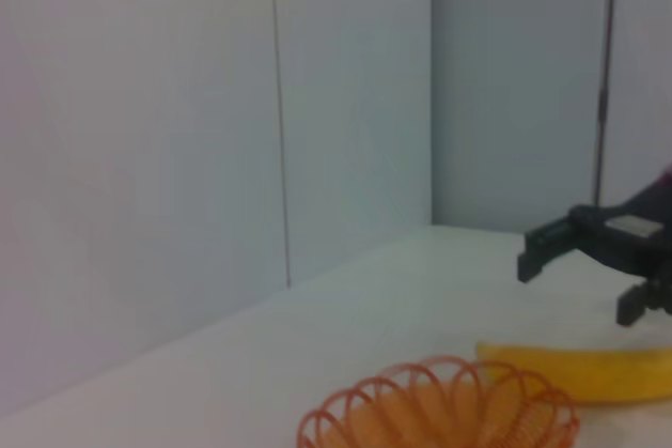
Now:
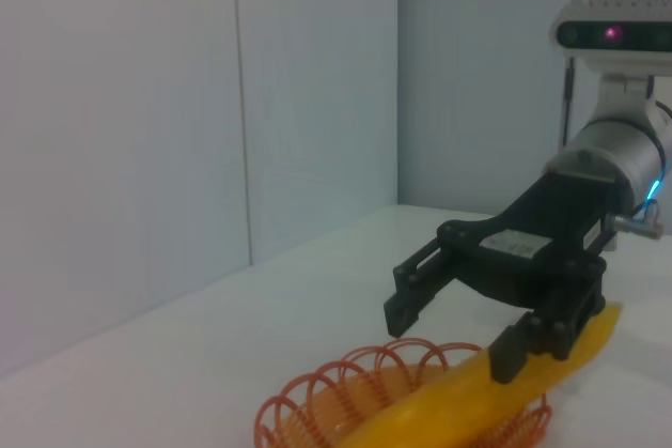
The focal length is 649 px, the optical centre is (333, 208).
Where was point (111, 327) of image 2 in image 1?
[159, 344]
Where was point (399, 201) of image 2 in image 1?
[433, 221]
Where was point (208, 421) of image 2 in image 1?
[252, 434]
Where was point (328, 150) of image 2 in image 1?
[364, 172]
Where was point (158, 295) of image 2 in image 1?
[203, 314]
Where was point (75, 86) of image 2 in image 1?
[128, 118]
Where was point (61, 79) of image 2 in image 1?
[116, 112]
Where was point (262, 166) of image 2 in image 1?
[300, 189]
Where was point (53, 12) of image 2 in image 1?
[109, 51]
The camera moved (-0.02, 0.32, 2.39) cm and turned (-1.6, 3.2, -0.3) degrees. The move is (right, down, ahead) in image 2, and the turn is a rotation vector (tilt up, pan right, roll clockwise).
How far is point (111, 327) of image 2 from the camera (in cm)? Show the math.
In image 1: (159, 344)
Lens distortion: small
Without the rotation = (159, 344) rotated by (1.6, -3.2, 0.3) degrees = (120, 326)
Parallax in x = 120 - 111 = 9 px, too small to triangulate
Estimated depth: about 57.3 cm
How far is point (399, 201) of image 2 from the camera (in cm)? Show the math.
In image 1: (433, 221)
Lens distortion: small
Without the rotation = (433, 221) rotated by (1.6, -3.2, 0.3) degrees = (396, 203)
Parallax in x = 396 - 399 = -3 px, too small to triangulate
Estimated depth: about 105.2 cm
